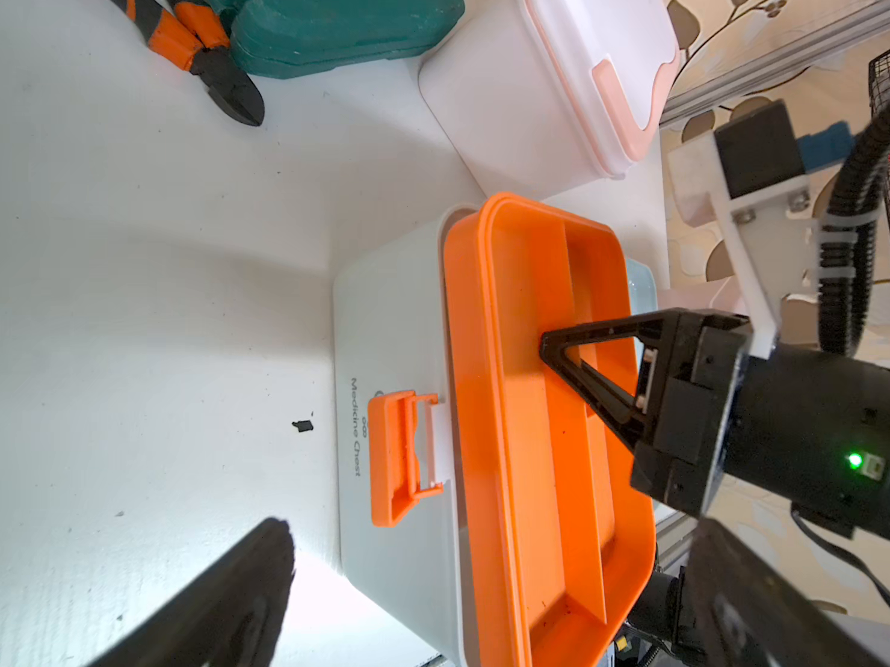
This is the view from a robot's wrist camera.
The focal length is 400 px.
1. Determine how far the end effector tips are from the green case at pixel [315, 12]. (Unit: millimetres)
277
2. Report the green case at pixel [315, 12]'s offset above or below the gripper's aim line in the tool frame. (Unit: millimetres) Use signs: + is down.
-128
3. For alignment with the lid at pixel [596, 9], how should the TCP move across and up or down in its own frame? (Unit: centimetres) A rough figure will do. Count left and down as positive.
(-7, -14)
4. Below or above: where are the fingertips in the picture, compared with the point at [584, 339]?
below
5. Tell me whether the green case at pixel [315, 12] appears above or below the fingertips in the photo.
above
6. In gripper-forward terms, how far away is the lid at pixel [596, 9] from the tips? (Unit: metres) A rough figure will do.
0.27
